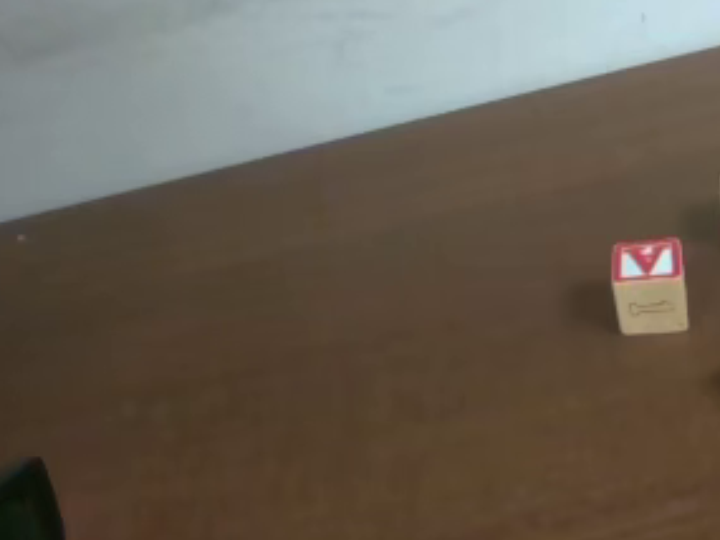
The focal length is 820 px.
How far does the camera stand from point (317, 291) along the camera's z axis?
1.537 ft

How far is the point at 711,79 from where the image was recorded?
53.8 centimetres

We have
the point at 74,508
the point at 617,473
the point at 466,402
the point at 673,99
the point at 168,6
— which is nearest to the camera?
the point at 617,473

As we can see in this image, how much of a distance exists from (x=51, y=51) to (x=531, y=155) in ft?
1.174

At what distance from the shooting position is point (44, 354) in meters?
0.502

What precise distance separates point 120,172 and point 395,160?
232mm

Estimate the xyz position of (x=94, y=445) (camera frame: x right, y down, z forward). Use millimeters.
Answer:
(-124, 83, 417)

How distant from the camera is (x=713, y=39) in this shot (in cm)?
58.0

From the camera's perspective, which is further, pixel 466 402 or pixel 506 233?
pixel 506 233

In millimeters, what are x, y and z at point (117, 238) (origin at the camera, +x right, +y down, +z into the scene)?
(-169, -24, 606)

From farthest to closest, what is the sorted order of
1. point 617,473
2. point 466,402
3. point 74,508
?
1. point 74,508
2. point 466,402
3. point 617,473

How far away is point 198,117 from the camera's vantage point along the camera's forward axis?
25.24 inches

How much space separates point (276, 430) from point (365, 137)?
30.2cm

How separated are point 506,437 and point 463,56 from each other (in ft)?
1.153

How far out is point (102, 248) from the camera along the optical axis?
0.601 metres

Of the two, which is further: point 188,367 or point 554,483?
point 188,367

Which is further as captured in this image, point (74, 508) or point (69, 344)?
point (69, 344)

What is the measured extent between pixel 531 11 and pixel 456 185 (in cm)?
16.0

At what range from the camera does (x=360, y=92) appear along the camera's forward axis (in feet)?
2.041

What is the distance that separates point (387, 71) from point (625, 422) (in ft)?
1.212

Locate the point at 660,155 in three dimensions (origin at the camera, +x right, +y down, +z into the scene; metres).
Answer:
(0.183, -0.070, 0.477)

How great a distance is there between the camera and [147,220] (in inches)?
24.21

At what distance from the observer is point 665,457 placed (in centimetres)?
29.9
